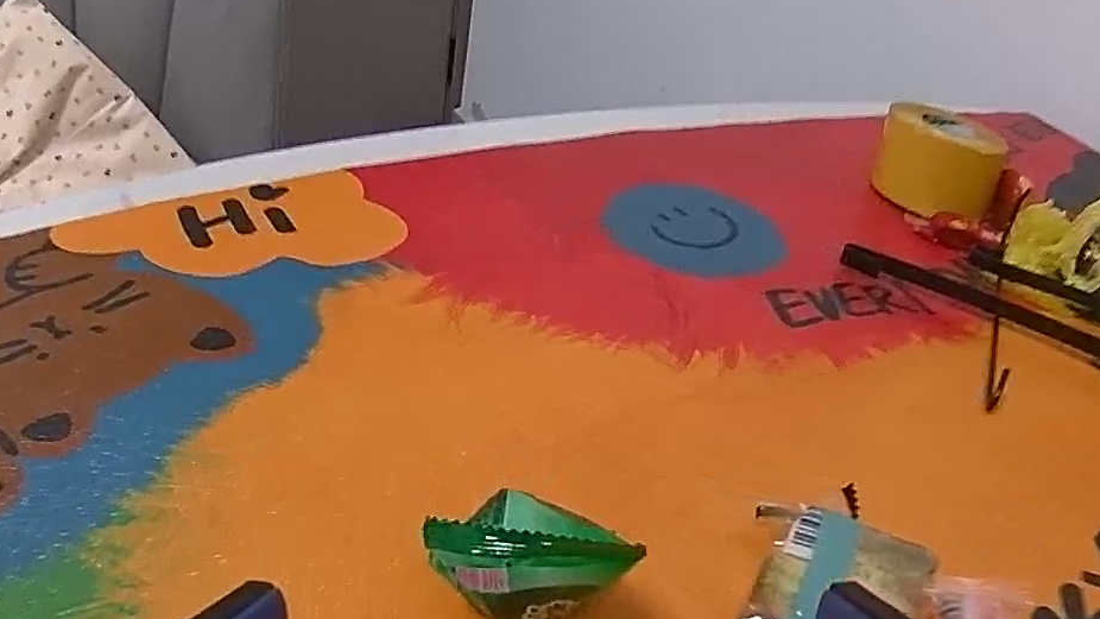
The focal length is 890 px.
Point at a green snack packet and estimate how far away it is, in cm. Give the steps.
Position in the image: (528, 557)
Opposite edges: (495, 618), (551, 504)
Apparent size = sqrt((551 - 495)^2 + (618 - 504)^2) = 127 px
Physical size ≈ 3.3 cm
Depth = focal length * physical size / apparent size = 890 * 3.3 / 127 = 23.1 cm
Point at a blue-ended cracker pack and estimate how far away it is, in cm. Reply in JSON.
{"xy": [836, 557], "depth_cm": 24.2}
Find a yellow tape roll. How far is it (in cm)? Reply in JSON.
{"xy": [937, 159], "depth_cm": 47.1}
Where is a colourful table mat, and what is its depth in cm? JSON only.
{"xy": [349, 409], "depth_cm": 30.2}
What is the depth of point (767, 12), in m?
1.114
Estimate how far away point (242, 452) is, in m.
0.279
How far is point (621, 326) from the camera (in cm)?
36.1
